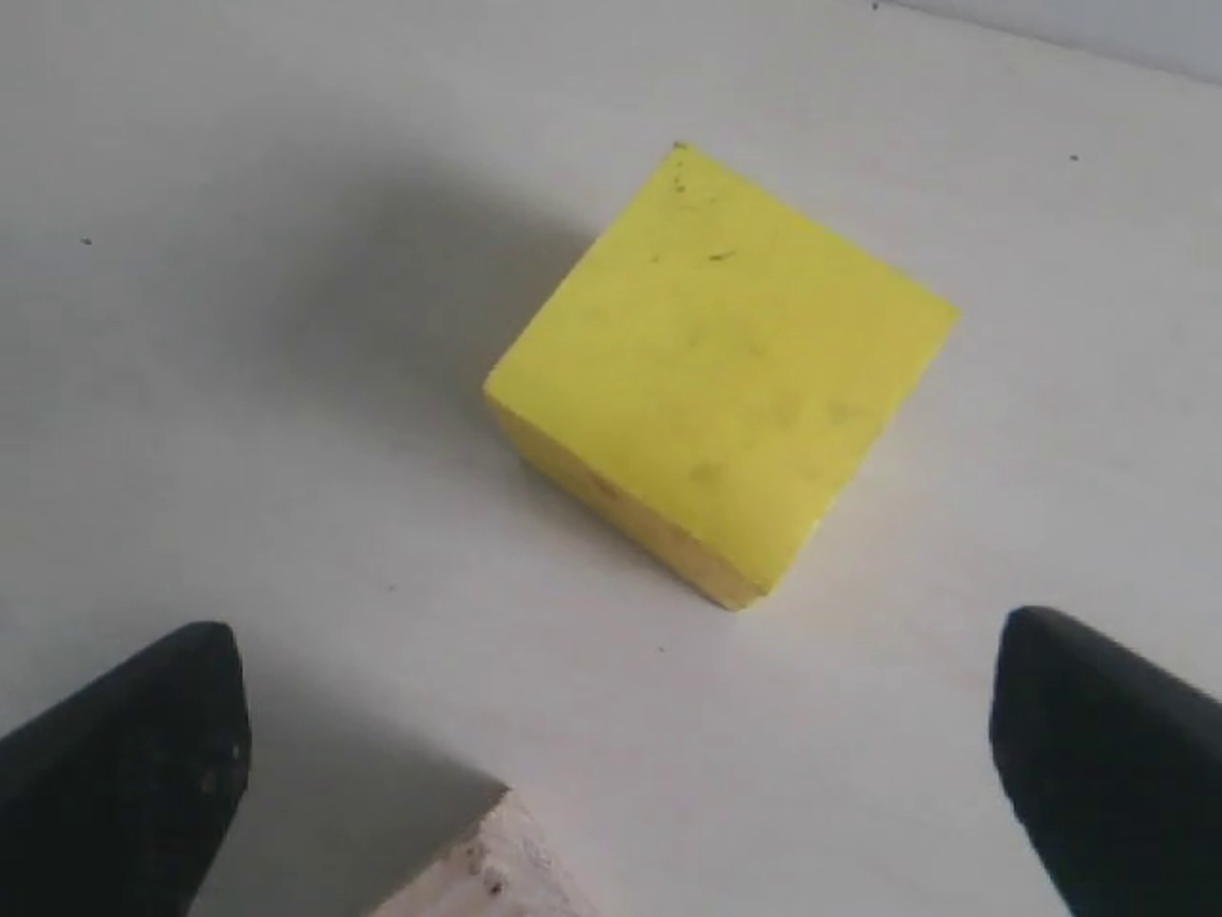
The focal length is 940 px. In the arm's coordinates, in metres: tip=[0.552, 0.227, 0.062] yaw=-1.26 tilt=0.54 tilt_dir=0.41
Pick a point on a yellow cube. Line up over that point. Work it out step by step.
Yellow cube: pixel (718, 362)
Spot straight below the gripper: (628, 648)
Offset right in the image ≈ 0.015 m
Offset up in the image ≈ 0.050 m
Image right, in the arm's axes = (cos(yaw), sin(yaw)) = (cos(-1.26), sin(-1.26)) = (0.306, -0.952)
Image up, in the arm's axes = (-sin(yaw), cos(yaw)) = (0.952, 0.306)
Move = offset right · image right + offset up · image up = 0.015 · (0.306, -0.952) + 0.050 · (0.952, 0.306) = (0.052, 0.001) m
New position = tip + move = (0.552, 0.227) + (0.052, 0.001) = (0.604, 0.228) m
Length of the move = √(0.052² + 0.001²) = 0.052 m
Lined up before the move (within 0.02 m)? 0.052 ≥ 0.02, so no
